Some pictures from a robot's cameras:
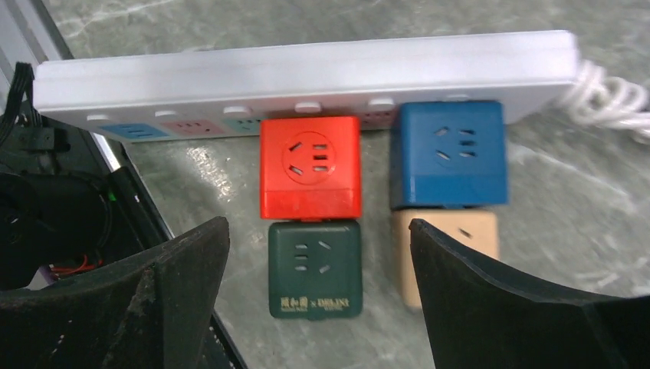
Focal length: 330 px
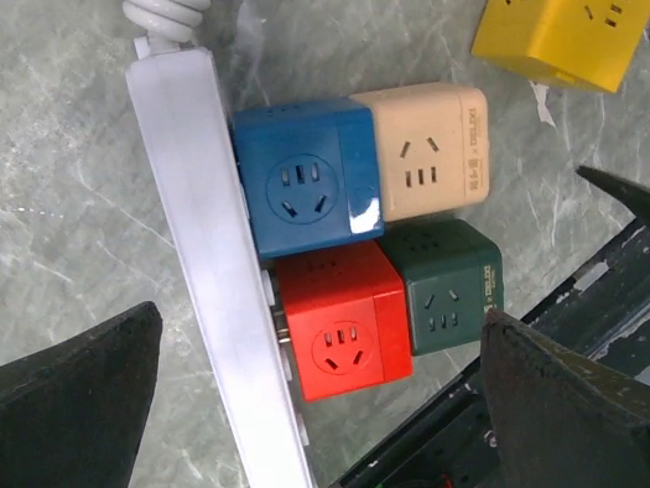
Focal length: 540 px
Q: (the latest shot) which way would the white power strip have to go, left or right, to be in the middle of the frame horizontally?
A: right
